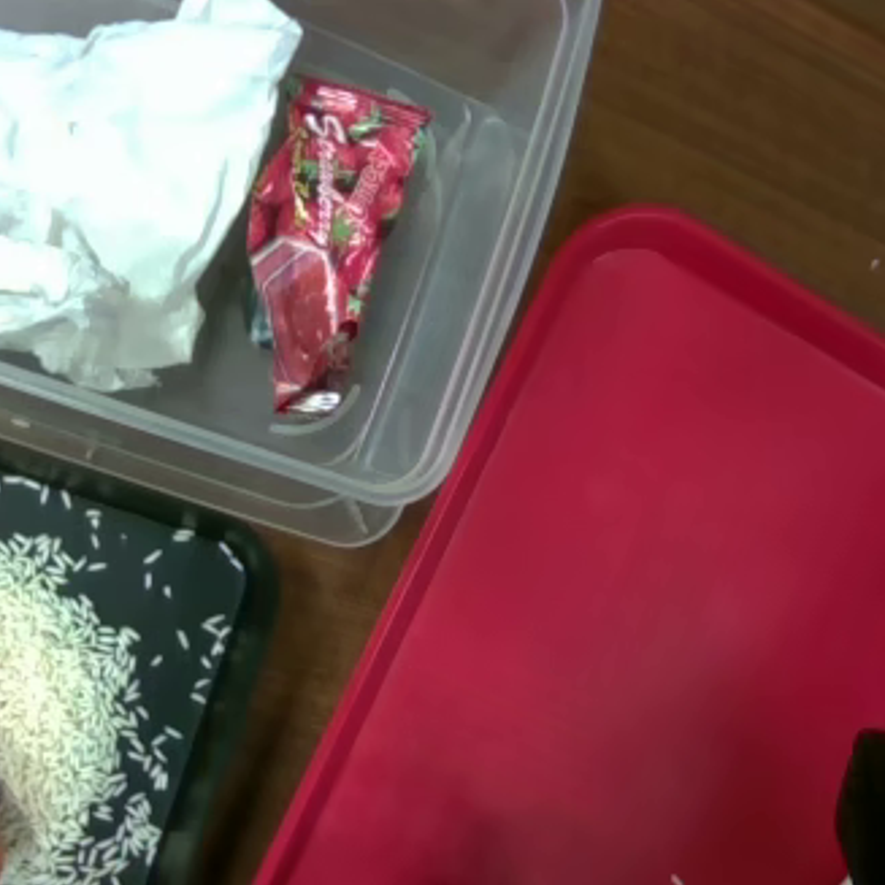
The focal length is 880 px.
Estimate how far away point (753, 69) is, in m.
0.398
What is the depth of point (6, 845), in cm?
30.7
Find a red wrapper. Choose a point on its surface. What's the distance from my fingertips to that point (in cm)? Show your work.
Where the fingertips would meet: at (411, 775), depth: about 9.5 cm
Red wrapper: at (331, 182), depth: about 32.5 cm
Ahead = object depth - fingertip depth = 32.5 - 9.5 = 23.0 cm
Right of the fingertips: about -3.2 cm
Down from the fingertips: about -13.8 cm
Distance = sqrt(ahead^2 + right^2 + down^2) = sqrt(23.0^2 + (-3.2)^2 + (-13.8)^2) = 27.0 cm
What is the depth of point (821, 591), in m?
0.387
